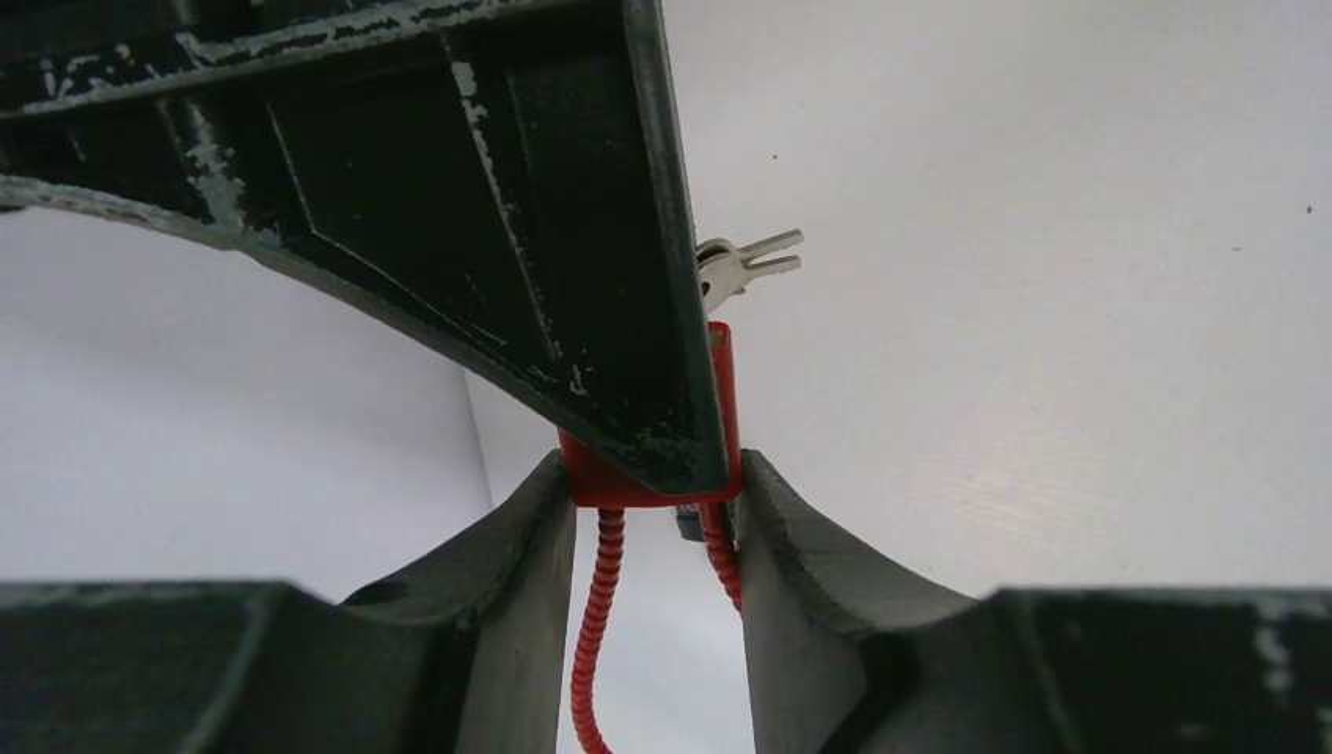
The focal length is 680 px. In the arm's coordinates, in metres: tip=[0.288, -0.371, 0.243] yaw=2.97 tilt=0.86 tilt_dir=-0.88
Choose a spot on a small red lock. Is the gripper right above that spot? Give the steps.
Small red lock: pixel (603, 487)
Where the gripper would land: (994, 281)
Offset right in the image ≈ 0.008 m (measured parallel to the ground, though from here the point appears left of the landing spot)
Offset up in the image ≈ 0.006 m (measured parallel to the ground, though from here the point appears below the landing spot)
Image right, in the arm's axes = (cos(yaw), sin(yaw)) = (cos(2.97), sin(2.97)) = (-0.985, 0.171)
Image up, in the arm's axes = (-sin(yaw), cos(yaw)) = (-0.171, -0.985)
Move = offset right * image right + offset up * image up = 0.008 * (-0.985, 0.171) + 0.006 * (-0.171, -0.985) = (-0.009, -0.005) m
New position = tip + move = (0.288, -0.371) + (-0.009, -0.005) = (0.279, -0.376) m
Distance to move = sqrt((-0.009)^2 + (-0.005)^2) = 0.010 m
Lined up (within 0.02 m)? 0.010 < 0.02, so yes
